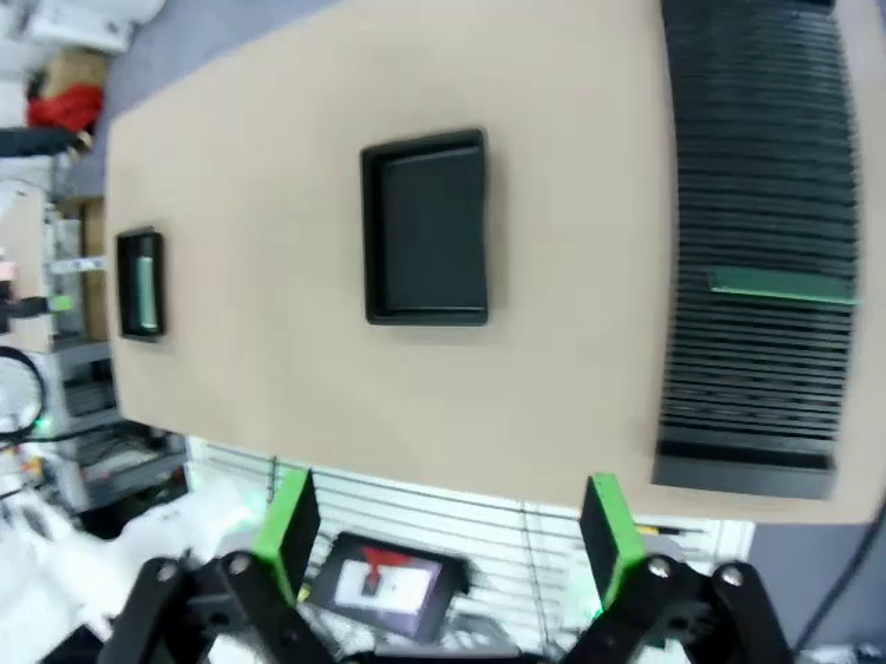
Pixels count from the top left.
Query: Does a 6 centimeters opening suffice to grasp the tray at 422,183 across its width? Answer in JSON.
Result: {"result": false}
Query: Give an estimate of the overall length of the tray at 422,183. Give it in cm. Answer in JSON.
Result: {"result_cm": 18.9}
Query: Range to the tray at 422,183, in cm? Answer in JSON.
Result: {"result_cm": 50.0}
